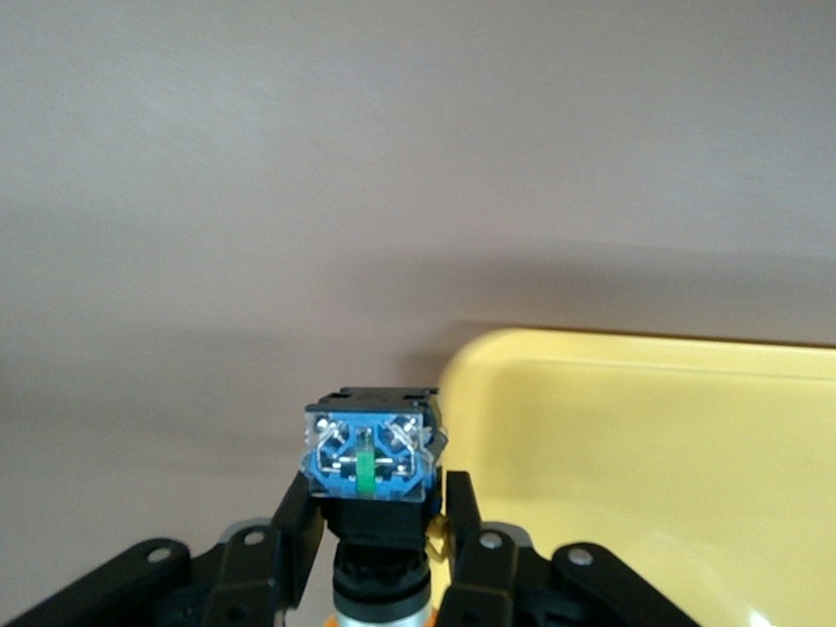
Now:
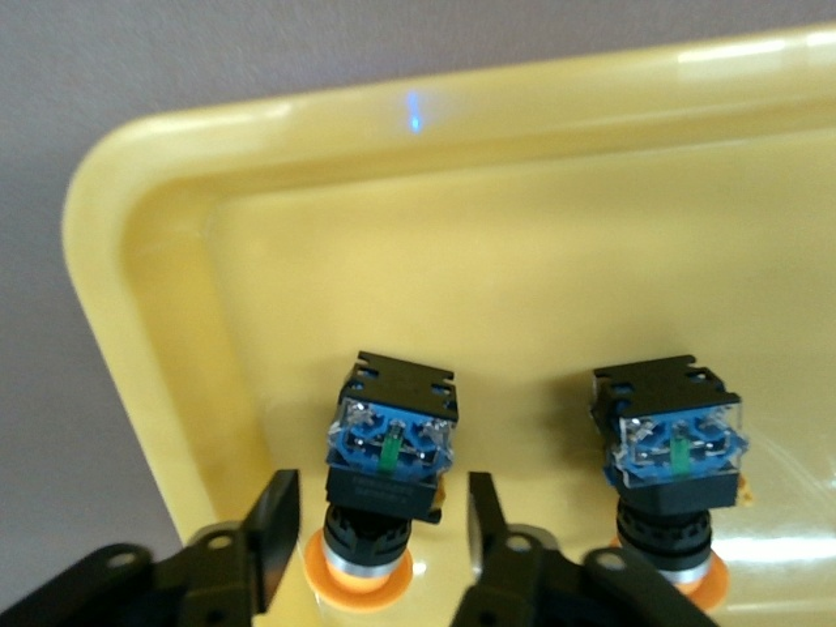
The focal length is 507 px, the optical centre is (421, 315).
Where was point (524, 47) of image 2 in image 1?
[665, 312]
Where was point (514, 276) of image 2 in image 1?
[634, 420]
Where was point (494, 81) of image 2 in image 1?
[668, 338]
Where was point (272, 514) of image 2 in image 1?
on the gripper
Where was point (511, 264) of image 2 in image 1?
[634, 414]
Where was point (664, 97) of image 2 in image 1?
[737, 358]
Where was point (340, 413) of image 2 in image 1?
moved
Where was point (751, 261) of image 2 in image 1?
[756, 432]
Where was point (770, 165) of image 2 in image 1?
[770, 386]
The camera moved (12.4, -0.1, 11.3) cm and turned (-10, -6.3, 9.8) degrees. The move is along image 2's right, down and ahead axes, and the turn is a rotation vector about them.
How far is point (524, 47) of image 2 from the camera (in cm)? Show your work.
Match in image 1: (665, 312)
Lens distortion: small
With the camera's turn undone = (665, 312) rotated by (10, 6.3, -9.8) degrees = (732, 169)
Parallax in x = 732 − 524 = 208 px
Pixels from centre = 732 − 421 = 311 px
Depth = (focal length × move right − pixels from centre × move ahead) / parallax = (507 × 12.4 − 311 × 11.3) / 208 = (6286.8 − 3514.3) / 208 = 2772.5 / 208 = 13.3 cm
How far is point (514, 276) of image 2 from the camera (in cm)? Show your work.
Match in image 1: (634, 420)
Lens distortion: small
With the camera's turn undone = (634, 420) rotated by (10, 6.3, -9.8) degrees = (707, 290)
Parallax in x = 707 − 514 = 193 px
Pixels from centre = 707 − 421 = 286 px
Depth = (focal length × move right − pixels from centre × move ahead) / parallax = (507 × 12.4 − 286 × 11.3) / 193 = (6286.8 − 3231.8) / 193 = 3055 / 193 = 15.8 cm
